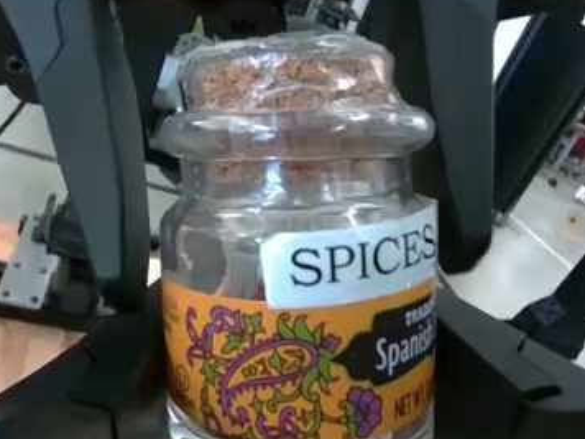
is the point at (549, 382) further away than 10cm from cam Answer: no
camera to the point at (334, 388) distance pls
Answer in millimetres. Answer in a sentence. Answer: The point at (334, 388) is at a depth of 68mm.
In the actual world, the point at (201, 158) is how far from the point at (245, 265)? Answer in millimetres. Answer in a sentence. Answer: The distance from the point at (201, 158) to the point at (245, 265) is 16mm.
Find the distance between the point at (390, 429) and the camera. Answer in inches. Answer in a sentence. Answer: The point at (390, 429) lies at roughly 2.8in from the camera.
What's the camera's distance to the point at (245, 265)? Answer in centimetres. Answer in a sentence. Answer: The distance between the lens and the point at (245, 265) is 6.4cm.
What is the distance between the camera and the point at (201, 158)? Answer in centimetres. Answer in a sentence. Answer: In this image, the depth of the point at (201, 158) is roughly 6.9cm.
